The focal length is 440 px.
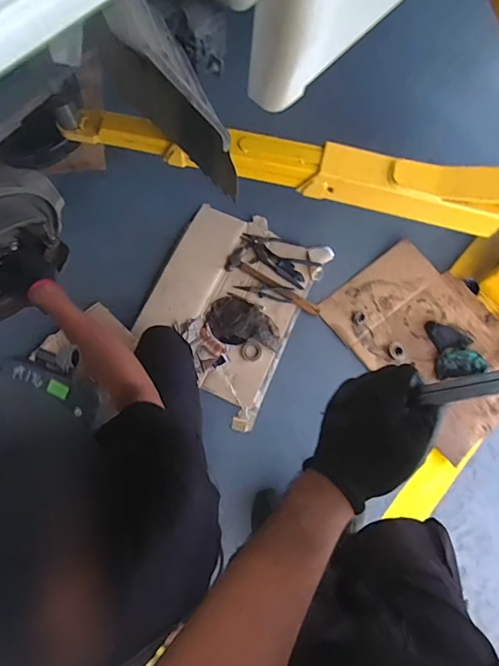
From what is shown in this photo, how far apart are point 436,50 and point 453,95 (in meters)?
0.163

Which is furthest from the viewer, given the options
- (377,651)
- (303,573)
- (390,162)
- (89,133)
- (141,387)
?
(89,133)

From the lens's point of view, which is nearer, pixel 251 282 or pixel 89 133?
pixel 89 133

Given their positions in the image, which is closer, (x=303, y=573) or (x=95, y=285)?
(x=303, y=573)

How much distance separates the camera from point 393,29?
1627mm

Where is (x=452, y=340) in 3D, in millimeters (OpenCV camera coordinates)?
(661, 23, 1418)

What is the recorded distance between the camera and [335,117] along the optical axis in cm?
194.1

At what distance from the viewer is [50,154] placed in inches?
60.71

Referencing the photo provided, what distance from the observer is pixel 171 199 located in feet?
5.133

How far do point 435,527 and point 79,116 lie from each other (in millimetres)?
1322

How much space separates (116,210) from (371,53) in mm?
1172

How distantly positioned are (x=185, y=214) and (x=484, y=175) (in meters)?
0.956

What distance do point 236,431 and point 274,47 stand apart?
978 mm

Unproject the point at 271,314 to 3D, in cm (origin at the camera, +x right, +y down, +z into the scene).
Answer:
(7.1, -6.0, 141.0)

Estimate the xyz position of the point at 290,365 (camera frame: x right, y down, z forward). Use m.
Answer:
(0.130, 0.104, 1.392)

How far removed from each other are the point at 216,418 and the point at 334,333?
46.5 cm

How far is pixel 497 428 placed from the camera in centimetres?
135.9

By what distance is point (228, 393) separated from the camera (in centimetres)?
133.6

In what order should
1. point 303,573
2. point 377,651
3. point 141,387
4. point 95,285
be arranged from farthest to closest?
point 95,285 > point 141,387 > point 377,651 > point 303,573

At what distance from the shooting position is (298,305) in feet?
4.632

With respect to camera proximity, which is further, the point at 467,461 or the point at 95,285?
the point at 95,285

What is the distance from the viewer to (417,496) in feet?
4.344

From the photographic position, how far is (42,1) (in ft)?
1.223
